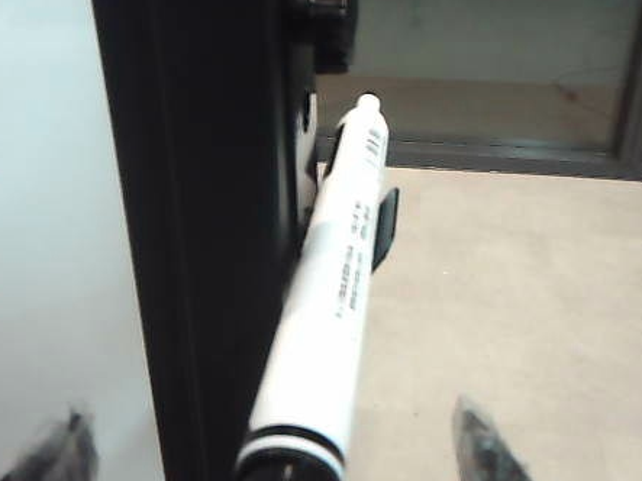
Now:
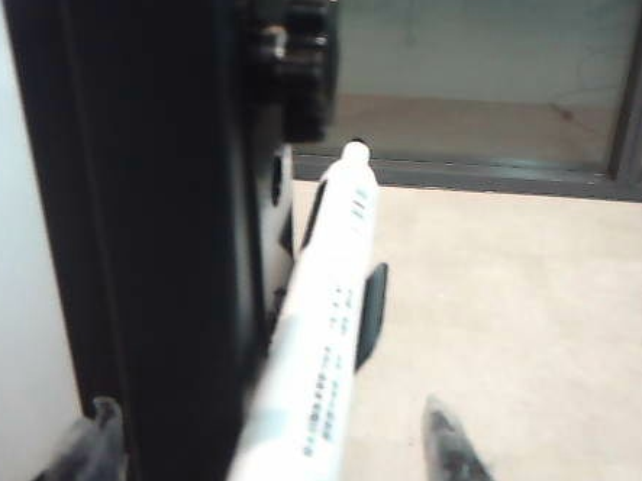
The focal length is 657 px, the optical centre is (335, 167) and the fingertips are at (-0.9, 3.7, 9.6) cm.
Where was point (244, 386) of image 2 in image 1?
[281, 285]
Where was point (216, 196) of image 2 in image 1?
[262, 117]
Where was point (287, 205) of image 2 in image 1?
[313, 138]
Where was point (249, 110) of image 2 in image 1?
[287, 48]
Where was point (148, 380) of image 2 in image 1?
[205, 281]
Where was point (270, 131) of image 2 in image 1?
[303, 66]
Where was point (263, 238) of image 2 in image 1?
[296, 161]
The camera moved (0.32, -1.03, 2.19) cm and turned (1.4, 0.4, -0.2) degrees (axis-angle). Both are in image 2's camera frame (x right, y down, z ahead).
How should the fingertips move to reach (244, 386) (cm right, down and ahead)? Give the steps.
Match in image 1: (281, 285)
Lens distortion: small
With the camera's turn undone = (281, 285) rotated by (-1.4, -0.4, 0.2) degrees = (276, 302)
Disparity in y = 302 - 386 = -84 px
Pixels from centre = 302 - 167 = 135 px
Depth = (focal length * move down - pixels from centre * move ahead) / disparity = (657 * (-1.03) - 135 * 2.19) / (-84) = (-676.71 - 295.65) / (-84) = -972.36 / (-84) = 11.6 cm
Right of the camera = (x - centre x) * depth / focal length = (244 - 335) * 11.6 / 657 = -1.6 cm
Down from the camera = (y - centre y) * depth / focal length = (386 - 167) * 11.6 / 657 = 3.9 cm
From the fingertips = (right, down, depth) - fingertips = (-1.6, 3.9, 11.6) - (-0.9, 3.7, 9.6) = (-0.7, 0.2, 2.0) cm
Between the fingers? no
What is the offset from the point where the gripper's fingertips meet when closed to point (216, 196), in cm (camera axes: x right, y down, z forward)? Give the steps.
Match in image 1: (262, 117)
Lens distortion: small
With the camera's turn undone = (262, 117) rotated by (-1.4, -0.4, 0.2) degrees = (258, 133)
Disparity in y = 133 - 196 = -63 px
Pixels from centre = 133 - 167 = -34 px
Depth = (focal length * move down - pixels from centre * move ahead) / disparity = (657 * (-1.03) - (-34) * 2.19) / (-63) = (-676.71 - (-74.46)) / (-63) = -602.25 / (-63) = 9.6 cm
Right of the camera = (x - centre x) * depth / focal length = (216 - 335) * 9.6 / 657 = -1.7 cm
Down from the camera = (y - centre y) * depth / focal length = (196 - 167) * 9.6 / 657 = 0.4 cm
From the fingertips = (right, down, depth) - fingertips = (-1.7, 0.4, 9.6) - (-0.9, 3.7, 9.6) = (-0.8, -3.3, 0.0) cm
Between the fingers? no
